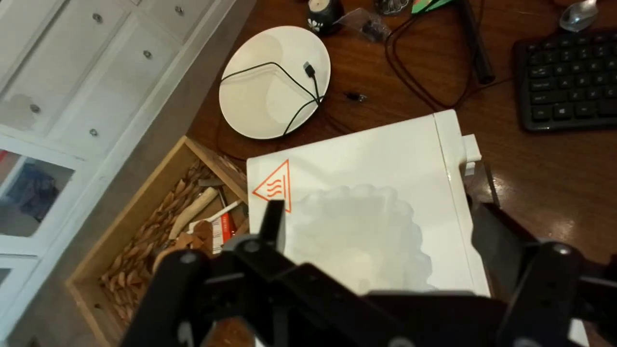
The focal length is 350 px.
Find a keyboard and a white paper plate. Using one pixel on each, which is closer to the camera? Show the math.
Keyboard: pixel (566, 63), depth ≈ 47.7 cm
White paper plate: pixel (262, 98), depth ≈ 65.5 cm
Depths: 47.7 < 65.5
Answer: keyboard
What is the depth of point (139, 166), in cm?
176.1
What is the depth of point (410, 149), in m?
0.34
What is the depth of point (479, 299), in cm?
9.5
